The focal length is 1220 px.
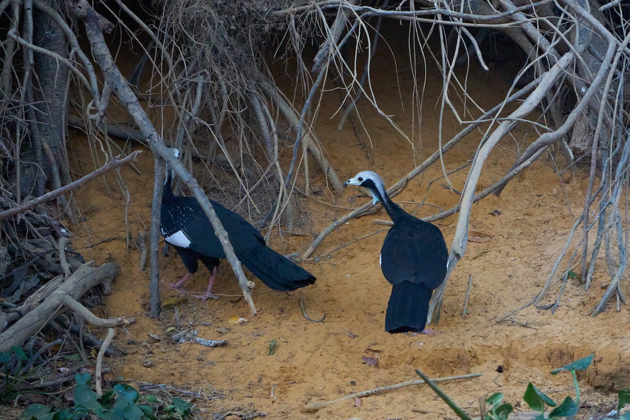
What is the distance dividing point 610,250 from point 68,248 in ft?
12.7

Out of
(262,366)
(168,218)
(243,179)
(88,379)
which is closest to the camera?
(88,379)

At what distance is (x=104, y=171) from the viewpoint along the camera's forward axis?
6.03 metres

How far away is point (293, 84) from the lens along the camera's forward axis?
1259 centimetres

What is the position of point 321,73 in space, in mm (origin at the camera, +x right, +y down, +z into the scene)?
(47, -974, 8695)

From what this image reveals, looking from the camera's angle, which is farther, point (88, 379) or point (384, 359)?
point (384, 359)

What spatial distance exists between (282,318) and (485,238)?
2.10 metres

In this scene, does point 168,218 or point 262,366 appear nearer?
point 262,366

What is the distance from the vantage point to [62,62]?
8.05m

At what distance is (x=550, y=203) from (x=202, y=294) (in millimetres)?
3042

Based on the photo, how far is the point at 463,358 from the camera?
726 cm

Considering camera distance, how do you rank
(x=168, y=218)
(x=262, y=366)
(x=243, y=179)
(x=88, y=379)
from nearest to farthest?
(x=88, y=379) < (x=262, y=366) < (x=168, y=218) < (x=243, y=179)

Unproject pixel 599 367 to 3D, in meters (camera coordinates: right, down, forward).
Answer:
(1.56, 0.87, 6.70)

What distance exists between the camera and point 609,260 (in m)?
7.43

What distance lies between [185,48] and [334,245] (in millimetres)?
2060

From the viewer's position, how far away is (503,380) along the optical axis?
6891mm

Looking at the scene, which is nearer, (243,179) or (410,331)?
(410,331)

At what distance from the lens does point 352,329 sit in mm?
8172

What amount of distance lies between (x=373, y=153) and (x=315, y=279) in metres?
3.74

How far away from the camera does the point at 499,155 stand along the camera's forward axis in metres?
11.6

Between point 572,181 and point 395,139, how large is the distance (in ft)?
7.17

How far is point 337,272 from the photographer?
31.4ft

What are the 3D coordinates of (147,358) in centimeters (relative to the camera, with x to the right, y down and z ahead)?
(-105, 93, 766)
